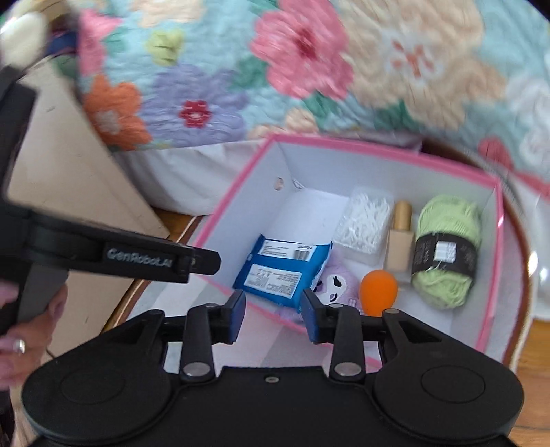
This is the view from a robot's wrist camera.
Is the blue packet at pixel (282, 272) more distant from the camera than 20 inches? Write 1 for yes and 0 for no. -> 0
What's the distance from my viewpoint to the purple plush toy at pixel (335, 284)? A rough figure will do. -> 10 inches
Depth difference? point (79, 175) vs. point (64, 224). A rough figure will do. -> 8 inches
Check if point (433, 141) is closer to camera than point (277, 210). Write 1 for yes and 0 for no. -> 1
Which is closer to the camera if you compare the orange sponge at pixel (378, 291) and the gold-capped bottle at pixel (400, 241)? -> The orange sponge
